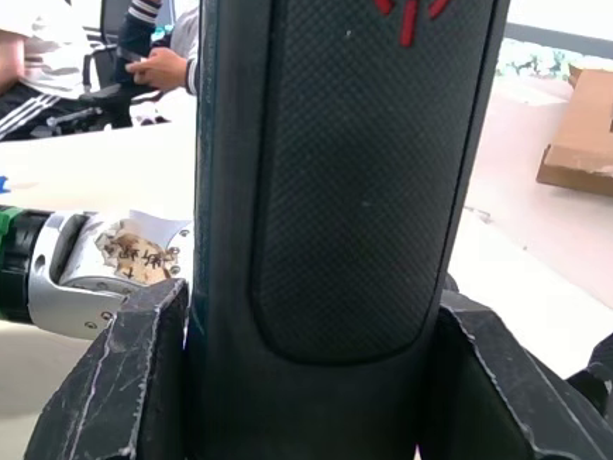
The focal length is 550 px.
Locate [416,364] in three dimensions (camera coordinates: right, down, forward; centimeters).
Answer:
(1.5, 1.8, 7.7)

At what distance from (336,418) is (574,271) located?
36.9 centimetres

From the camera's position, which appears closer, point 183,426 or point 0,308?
point 183,426

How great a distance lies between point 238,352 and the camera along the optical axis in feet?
0.23

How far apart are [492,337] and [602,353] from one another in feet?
0.29

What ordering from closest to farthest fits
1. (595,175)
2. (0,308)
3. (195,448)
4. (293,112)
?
(293,112) → (195,448) → (0,308) → (595,175)

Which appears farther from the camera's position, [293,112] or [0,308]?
[0,308]

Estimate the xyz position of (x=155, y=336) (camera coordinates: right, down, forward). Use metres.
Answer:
(-0.019, 0.014, 0.070)

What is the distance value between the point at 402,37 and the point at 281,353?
0.04m

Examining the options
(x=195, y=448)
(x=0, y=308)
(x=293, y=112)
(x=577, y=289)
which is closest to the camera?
(x=293, y=112)

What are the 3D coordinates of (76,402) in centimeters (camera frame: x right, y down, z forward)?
(-2.6, 2.0, 6.1)

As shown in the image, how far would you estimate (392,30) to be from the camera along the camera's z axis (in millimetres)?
57

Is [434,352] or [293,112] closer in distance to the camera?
[293,112]

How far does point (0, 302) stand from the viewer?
236 mm

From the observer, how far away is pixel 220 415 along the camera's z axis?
7.4 cm

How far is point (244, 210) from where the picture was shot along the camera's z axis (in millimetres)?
62

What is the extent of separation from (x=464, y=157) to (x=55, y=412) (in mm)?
56

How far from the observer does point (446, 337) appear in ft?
0.26

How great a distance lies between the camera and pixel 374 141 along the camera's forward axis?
0.06 meters

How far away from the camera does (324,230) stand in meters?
0.06

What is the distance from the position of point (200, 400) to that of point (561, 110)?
764mm

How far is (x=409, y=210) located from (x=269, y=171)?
0.02 metres

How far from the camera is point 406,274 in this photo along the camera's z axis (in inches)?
2.66
